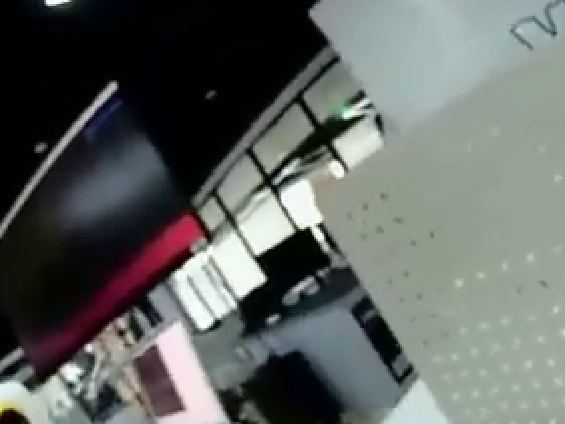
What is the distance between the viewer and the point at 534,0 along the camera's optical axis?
6.760 ft

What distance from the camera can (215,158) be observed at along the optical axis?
5070 mm

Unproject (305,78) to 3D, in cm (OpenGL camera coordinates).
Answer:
(19.3, 133.0, -404.5)

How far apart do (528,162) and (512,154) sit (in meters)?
0.014

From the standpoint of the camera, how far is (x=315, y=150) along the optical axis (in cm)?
433.5

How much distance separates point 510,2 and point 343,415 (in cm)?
293.8

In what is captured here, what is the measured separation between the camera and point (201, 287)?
5.912 m

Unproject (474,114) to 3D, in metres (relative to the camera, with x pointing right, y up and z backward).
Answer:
(0.143, 0.080, -0.295)

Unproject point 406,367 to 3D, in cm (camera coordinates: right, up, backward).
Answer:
(76.5, -95.3, -240.3)

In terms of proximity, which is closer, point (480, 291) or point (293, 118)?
point (480, 291)

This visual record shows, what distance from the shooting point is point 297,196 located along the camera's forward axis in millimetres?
4717

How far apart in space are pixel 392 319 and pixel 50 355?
0.780 meters

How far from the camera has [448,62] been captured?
2.438m

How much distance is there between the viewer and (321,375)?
2.593 meters

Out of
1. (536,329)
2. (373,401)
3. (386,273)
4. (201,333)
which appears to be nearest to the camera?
(536,329)

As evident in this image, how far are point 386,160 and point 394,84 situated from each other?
2.575 metres

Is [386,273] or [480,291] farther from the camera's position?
[386,273]

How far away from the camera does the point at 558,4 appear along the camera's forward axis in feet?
6.423

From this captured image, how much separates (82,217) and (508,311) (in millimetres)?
707

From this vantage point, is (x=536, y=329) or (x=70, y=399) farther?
(x=70, y=399)

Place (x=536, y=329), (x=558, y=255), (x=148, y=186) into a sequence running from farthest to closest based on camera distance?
(x=148, y=186) → (x=536, y=329) → (x=558, y=255)

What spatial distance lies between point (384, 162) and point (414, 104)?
251.2cm

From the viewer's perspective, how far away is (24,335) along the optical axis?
837 millimetres
